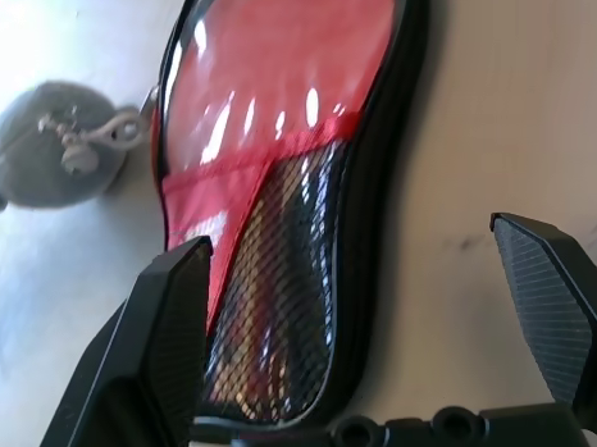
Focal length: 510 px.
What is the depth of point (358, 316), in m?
0.19
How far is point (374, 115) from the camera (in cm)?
20.6
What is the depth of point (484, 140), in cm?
19.8
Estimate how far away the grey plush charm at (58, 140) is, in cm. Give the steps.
Physical size ~ 7.9 cm
Edges: (55, 82), (62, 206)
Size in pixels = sqrt((62 - 55)**2 + (206 - 82)**2) = 124 px
Depth = focal length * physical size / size in pixels = 510 * 7.9 / 124 = 32.5 cm
